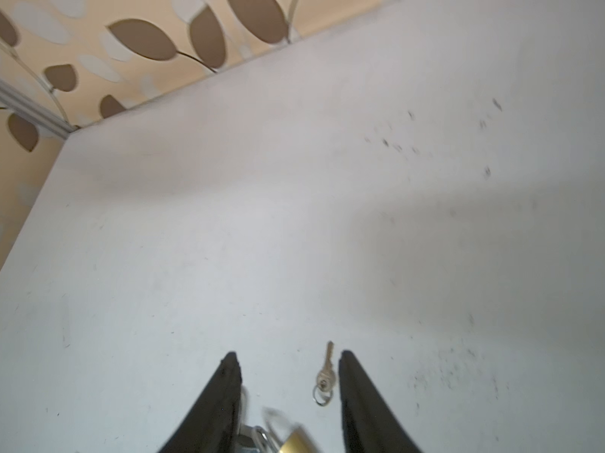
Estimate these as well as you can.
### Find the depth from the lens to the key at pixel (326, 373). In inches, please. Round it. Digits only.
3

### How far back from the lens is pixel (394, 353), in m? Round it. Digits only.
0.20

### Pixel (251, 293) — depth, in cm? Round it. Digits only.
27

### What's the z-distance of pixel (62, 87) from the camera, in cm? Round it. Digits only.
55

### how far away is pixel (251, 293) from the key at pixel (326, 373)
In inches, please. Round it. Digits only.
8

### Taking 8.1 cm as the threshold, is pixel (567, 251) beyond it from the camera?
Yes

